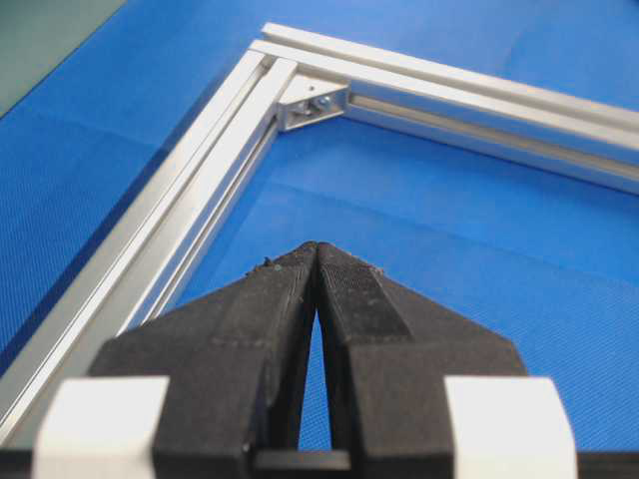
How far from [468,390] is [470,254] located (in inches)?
9.25

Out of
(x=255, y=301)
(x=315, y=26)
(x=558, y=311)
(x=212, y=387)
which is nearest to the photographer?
(x=212, y=387)

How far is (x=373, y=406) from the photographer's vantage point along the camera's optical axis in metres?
0.066

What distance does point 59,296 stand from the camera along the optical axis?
10.63 inches

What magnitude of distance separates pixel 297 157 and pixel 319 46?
0.072m

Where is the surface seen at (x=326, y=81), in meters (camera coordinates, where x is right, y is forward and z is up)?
(0.010, 0.348, 0.084)

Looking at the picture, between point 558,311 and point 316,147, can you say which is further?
point 316,147

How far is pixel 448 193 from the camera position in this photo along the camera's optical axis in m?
0.321

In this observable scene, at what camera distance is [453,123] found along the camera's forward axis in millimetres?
339

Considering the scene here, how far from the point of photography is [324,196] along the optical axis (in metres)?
0.316

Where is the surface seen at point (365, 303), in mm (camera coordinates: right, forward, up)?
(9, 97, -10)

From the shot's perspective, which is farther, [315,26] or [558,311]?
[315,26]

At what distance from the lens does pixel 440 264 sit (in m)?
0.290

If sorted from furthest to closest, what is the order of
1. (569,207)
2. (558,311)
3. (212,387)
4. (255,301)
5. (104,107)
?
(104,107) → (569,207) → (558,311) → (255,301) → (212,387)

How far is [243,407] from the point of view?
6.5 centimetres

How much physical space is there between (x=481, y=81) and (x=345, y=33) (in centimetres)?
11.2

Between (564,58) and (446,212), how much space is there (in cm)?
16.7

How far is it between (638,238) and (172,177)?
22.5 cm

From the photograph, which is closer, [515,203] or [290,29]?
[515,203]

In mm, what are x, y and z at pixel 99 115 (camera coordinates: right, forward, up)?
(-115, 349, 66)

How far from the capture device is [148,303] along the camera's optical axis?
9.56 inches

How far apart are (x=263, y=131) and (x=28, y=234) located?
0.122 m

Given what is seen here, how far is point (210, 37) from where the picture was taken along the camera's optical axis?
1.324ft
